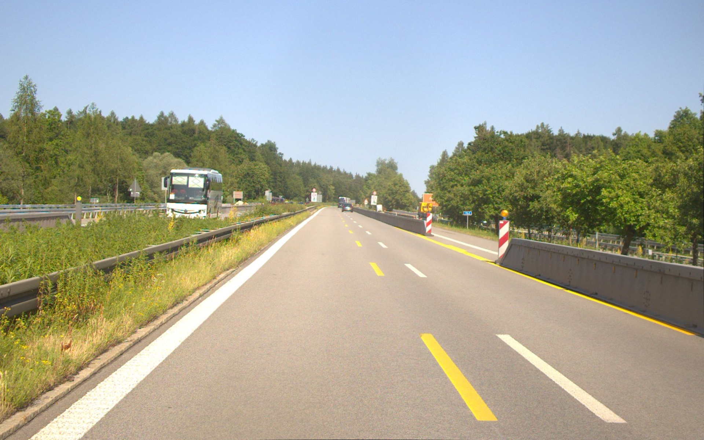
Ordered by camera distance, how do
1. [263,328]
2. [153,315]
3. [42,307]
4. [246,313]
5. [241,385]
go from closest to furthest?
1. [241,385]
2. [42,307]
3. [153,315]
4. [263,328]
5. [246,313]

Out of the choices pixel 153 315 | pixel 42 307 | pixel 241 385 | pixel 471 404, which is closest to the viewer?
pixel 471 404

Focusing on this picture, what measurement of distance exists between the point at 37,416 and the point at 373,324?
312 inches

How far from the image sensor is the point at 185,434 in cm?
846

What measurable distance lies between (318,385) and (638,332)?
6.14 m

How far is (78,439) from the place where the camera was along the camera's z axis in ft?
27.0

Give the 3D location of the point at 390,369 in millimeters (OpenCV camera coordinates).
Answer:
(387, 1456, 11935)

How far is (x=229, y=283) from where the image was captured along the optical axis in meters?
22.9

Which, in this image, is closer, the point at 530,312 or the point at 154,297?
the point at 154,297

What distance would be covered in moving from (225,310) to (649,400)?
8.77 metres

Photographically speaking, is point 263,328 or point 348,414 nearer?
point 348,414

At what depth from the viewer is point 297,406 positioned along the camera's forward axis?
377 inches

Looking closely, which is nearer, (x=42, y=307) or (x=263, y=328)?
(x=42, y=307)

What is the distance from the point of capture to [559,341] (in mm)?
14503

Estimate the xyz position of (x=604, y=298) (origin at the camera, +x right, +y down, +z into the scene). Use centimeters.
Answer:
(429, 139, 2116)

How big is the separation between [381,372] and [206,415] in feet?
9.22

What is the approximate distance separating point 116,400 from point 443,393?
8.70 feet

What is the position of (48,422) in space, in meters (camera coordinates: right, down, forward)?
(-2.08, 1.42, 8.67)

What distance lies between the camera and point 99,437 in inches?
326

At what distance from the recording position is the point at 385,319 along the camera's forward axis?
1687cm

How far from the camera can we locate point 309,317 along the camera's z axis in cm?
1701

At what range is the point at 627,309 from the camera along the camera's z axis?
63.3ft

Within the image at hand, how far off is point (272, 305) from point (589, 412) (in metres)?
9.80
